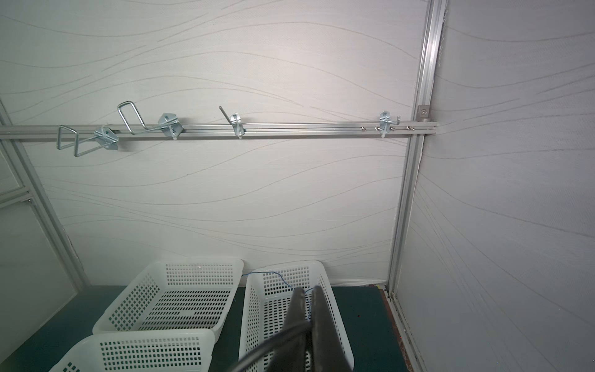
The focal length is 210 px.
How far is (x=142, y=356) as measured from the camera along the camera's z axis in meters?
0.539

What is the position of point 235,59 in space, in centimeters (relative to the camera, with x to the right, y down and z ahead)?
(-19.0, -29.5, 54.5)

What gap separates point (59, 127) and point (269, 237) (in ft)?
2.156

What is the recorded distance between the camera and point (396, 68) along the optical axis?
55.8 centimetres

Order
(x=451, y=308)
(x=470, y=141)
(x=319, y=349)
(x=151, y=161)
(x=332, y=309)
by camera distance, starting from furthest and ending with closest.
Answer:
(x=151, y=161), (x=332, y=309), (x=451, y=308), (x=470, y=141), (x=319, y=349)

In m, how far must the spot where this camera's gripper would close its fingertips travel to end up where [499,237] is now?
0.436

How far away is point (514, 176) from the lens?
33.9cm

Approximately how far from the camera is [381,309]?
71.2cm

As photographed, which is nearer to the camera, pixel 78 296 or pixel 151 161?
pixel 151 161

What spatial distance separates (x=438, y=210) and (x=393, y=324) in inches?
15.12

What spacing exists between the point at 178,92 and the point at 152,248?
54.5cm

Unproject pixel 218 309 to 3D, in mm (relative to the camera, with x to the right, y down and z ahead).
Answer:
(-304, 416, 712)

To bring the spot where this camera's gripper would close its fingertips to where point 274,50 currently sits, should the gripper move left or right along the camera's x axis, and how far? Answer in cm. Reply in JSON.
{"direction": "left", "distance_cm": 8.5}

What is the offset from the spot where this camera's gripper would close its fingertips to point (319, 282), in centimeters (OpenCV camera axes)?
(4.3, 28.6, 63.5)

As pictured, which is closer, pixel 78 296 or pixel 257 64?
pixel 257 64

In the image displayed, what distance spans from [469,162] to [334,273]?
0.577m

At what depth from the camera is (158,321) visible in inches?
26.75

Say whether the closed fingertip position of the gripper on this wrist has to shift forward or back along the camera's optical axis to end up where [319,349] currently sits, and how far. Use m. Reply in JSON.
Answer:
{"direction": "back", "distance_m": 0.032}

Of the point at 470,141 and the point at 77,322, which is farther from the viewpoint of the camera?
the point at 77,322

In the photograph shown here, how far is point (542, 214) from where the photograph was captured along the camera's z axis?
0.298m

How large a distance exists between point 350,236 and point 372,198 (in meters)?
0.154

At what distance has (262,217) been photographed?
71.8cm

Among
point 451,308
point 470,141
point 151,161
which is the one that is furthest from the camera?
point 151,161

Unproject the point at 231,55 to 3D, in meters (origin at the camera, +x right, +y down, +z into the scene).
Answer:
(-0.200, -0.304, 0.542)

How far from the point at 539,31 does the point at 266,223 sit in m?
0.727

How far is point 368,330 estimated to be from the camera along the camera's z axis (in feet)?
2.127

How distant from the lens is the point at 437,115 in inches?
21.68
